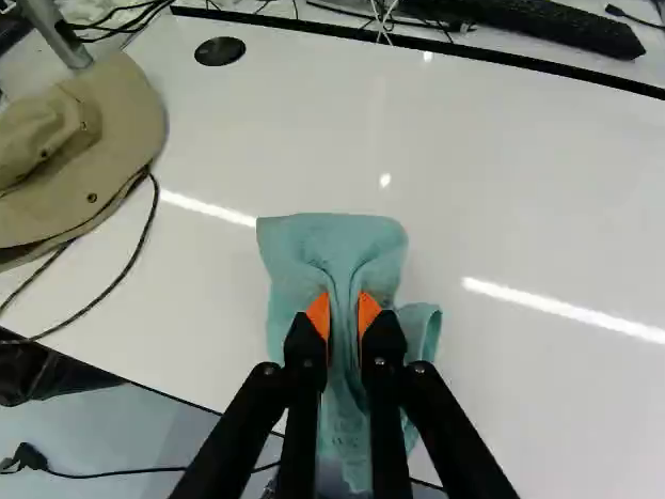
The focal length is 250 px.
Along the viewing direction, how far away is the table seen at <545, 218>, in cm?
29.9

Camera distance of the surface at <82, 129>, in cm?
32.5

How far off is the surface at <162, 433> from whoever took this picture, in cm?
84.8

distance from camera to the surface at <531, 40>, in cm?
45.6

